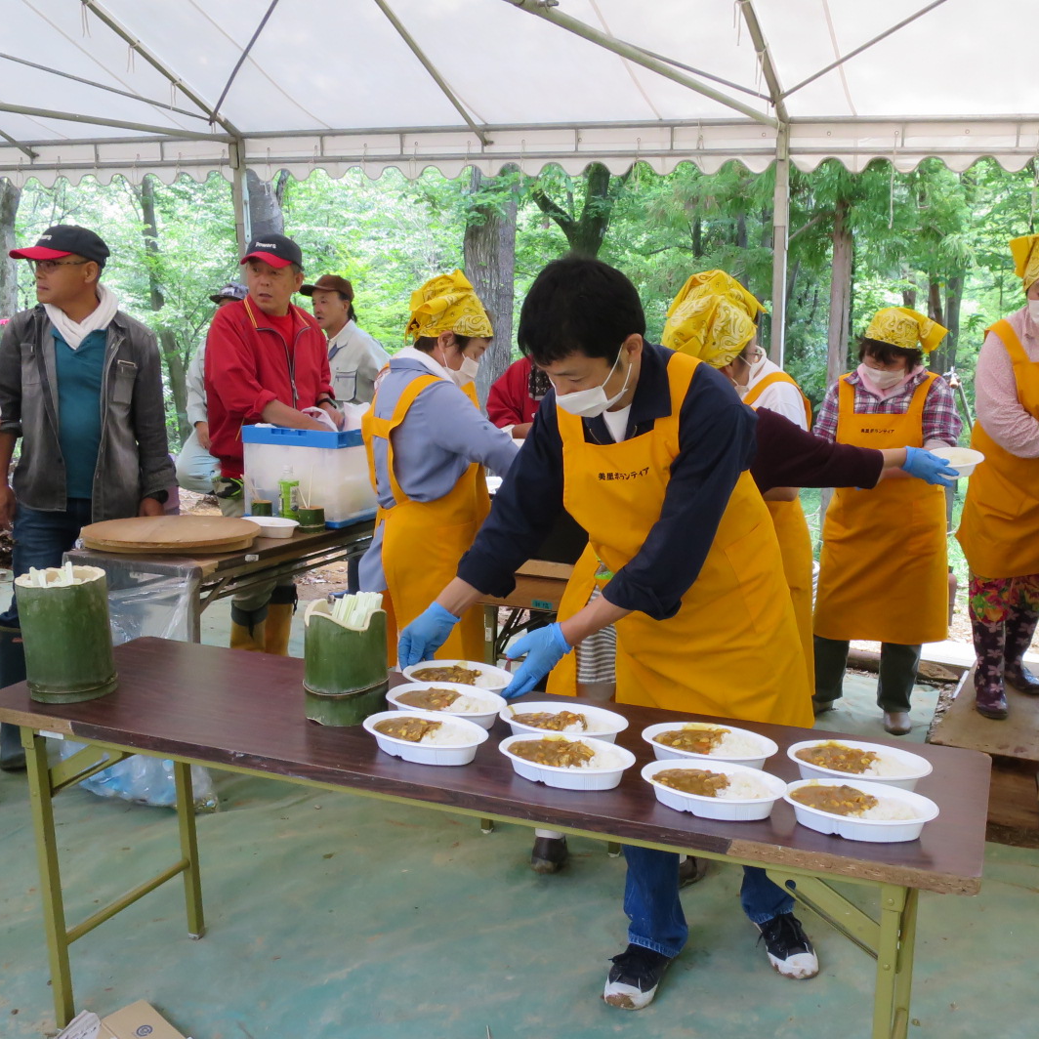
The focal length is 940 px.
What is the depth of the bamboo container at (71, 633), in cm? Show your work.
Edges: (66, 562), (82, 701)
True span ≈ 28.3 cm
Span in pixels = √((82 - 66)² + (701 - 562)²) = 140 px
Distance from the camera = focal length · true span / span in pixels = 940 · 28.3 / 140 = 190.0 cm
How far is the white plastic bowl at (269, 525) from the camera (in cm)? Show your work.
Edges: (244, 519), (294, 520)
True span ≈ 17.4 cm
Span in pixels = √((294 - 244)² + (520 - 519)²) = 50 px
Distance from the camera = focal length · true span / span in pixels = 940 · 17.4 / 50 = 327.1 cm
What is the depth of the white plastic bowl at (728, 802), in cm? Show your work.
Edges: (641, 771), (786, 790)
True span ≈ 22.9 cm
Span in pixels = √((786 - 641)² + (790 - 771)²) = 146 px
Distance from the camera = focal length · true span / span in pixels = 940 · 22.9 / 146 = 147.4 cm
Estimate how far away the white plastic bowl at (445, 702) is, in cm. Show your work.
Edges: (391, 689), (497, 711)
True span ≈ 21.7 cm
Span in pixels = √((497 - 391)² + (711 - 689)²) = 108 px
Distance from the camera = focal length · true span / span in pixels = 940 · 21.7 / 108 = 188.9 cm
